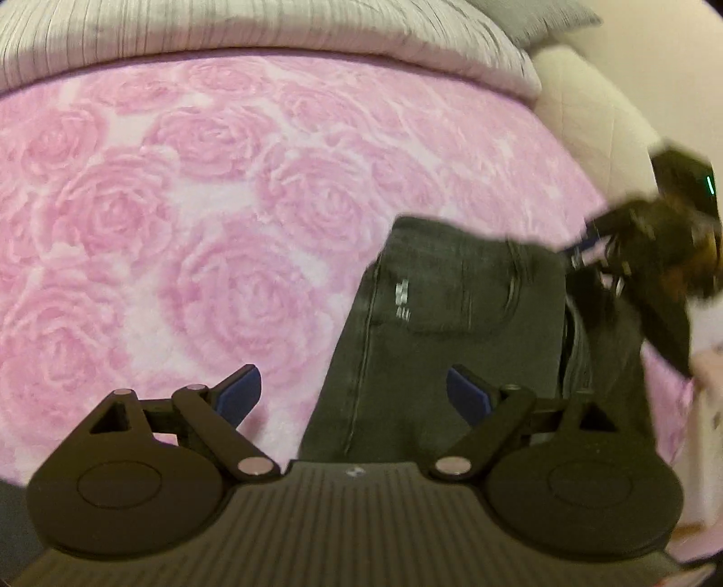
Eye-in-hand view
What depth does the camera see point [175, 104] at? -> Approx. 26.4 centimetres.
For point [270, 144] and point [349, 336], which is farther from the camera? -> Point [270, 144].
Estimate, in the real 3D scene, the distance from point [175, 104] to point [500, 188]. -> Approx. 42.0 centimetres.
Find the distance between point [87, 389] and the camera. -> Approx. 13.9 centimetres.
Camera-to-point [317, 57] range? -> Approx. 41.8 centimetres.
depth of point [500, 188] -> Approx. 42.2 centimetres.
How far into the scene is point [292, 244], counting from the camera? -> Approx. 24.5 centimetres.
